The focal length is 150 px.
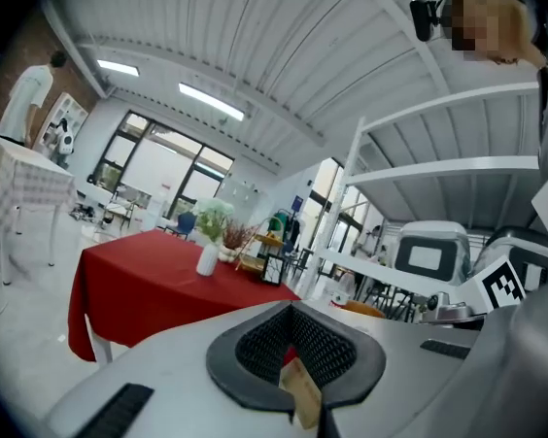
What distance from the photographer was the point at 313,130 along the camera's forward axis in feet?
7.34

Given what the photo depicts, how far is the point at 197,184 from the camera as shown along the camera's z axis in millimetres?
3594

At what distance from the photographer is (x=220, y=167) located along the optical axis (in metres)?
3.77

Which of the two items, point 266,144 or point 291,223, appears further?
point 291,223

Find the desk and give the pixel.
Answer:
(137, 283)

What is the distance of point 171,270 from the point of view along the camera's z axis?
1.321 ft

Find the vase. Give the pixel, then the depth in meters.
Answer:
(208, 259), 0.490 meters

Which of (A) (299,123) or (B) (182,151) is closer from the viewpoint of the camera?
(A) (299,123)

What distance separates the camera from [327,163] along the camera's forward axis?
16.034 feet

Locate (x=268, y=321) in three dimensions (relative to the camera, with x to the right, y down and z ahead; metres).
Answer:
(-0.004, 0.060, 0.074)

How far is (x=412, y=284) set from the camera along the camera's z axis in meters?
0.31

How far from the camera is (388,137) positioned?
0.74 m

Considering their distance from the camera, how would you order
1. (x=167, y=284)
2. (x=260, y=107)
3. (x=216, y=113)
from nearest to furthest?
(x=167, y=284) < (x=260, y=107) < (x=216, y=113)

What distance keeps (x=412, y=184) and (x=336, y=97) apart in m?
1.71

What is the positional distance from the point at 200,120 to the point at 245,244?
3889 mm

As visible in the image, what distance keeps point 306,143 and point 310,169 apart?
1.89 m

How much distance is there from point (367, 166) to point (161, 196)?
600.3cm

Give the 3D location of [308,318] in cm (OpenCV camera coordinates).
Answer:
(2.1, 6.3, 8.0)

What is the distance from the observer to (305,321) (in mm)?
80
